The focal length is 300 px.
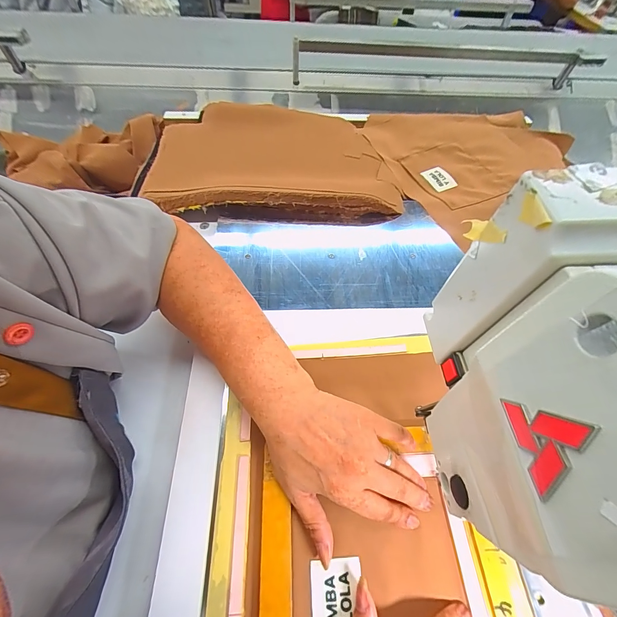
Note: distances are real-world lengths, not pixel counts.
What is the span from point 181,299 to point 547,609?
39.0 cm

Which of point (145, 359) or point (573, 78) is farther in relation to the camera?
point (573, 78)

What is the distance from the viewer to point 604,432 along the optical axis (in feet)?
0.31

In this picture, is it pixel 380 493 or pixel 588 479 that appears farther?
pixel 380 493

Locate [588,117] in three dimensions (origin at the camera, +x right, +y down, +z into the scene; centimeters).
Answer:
(81.8, -55.9, 86.9)

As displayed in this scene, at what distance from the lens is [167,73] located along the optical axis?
0.75m

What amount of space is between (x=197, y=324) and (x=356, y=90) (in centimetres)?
84.4

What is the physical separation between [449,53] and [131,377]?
3.504ft

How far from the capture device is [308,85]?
81.7cm

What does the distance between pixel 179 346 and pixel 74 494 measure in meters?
0.17

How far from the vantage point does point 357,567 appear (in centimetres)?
24.6

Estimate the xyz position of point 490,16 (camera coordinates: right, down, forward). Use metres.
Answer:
(0.703, -1.126, 1.144)

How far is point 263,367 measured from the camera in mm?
259

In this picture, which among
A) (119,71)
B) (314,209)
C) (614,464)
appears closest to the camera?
(614,464)

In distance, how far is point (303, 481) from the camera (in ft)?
0.80

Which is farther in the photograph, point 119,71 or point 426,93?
point 426,93

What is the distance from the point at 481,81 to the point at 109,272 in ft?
3.53

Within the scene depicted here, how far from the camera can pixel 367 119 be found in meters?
0.63

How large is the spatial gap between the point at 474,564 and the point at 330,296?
29.1 centimetres

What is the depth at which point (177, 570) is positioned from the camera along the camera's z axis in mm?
256

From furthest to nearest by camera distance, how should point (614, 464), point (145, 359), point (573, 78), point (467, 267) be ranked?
1. point (573, 78)
2. point (145, 359)
3. point (467, 267)
4. point (614, 464)

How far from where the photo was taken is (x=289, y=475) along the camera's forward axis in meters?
0.25

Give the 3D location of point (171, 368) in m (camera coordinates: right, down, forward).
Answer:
(-0.160, 0.071, 0.349)
